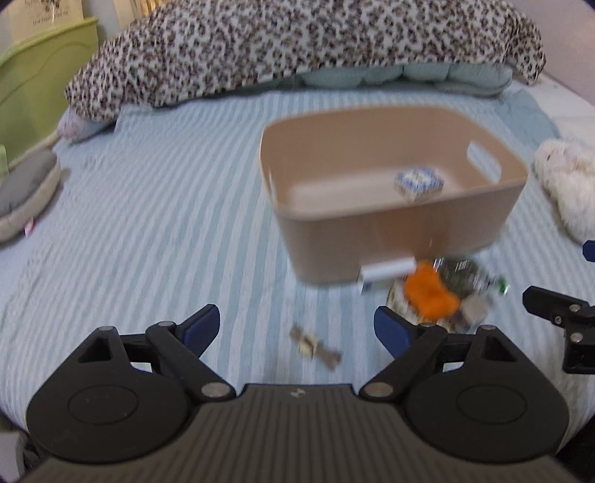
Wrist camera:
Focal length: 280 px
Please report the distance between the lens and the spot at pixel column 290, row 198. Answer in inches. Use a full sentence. The range from the camera to the spot at pixel column 290, row 198 is 15.5 inches.
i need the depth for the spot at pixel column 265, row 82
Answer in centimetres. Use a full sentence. Relative to the camera, the spot at pixel column 265, row 82 sits at a depth of 65.0 centimetres.
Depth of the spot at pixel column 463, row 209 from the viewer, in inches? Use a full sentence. From the lens, the spot at pixel column 463, row 209 is about 8.6 inches away.
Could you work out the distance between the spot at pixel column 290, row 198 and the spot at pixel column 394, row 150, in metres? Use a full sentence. The segment joining the spot at pixel column 290, row 198 and the spot at pixel column 394, row 150 has a length of 0.175 metres.
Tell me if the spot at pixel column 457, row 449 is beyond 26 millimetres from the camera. yep
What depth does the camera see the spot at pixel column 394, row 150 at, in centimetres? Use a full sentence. Measured from the camera, the spot at pixel column 394, row 150 is 38.8 centimetres away.
